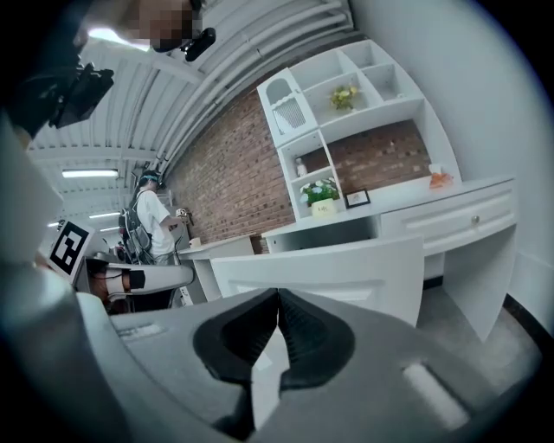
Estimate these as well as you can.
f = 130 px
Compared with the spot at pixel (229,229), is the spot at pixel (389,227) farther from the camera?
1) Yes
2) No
2
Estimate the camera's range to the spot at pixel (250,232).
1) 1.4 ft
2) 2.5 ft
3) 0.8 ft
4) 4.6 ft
4
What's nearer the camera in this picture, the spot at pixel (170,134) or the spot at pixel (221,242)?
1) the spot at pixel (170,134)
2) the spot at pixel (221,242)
2
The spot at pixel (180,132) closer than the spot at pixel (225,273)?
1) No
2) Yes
1
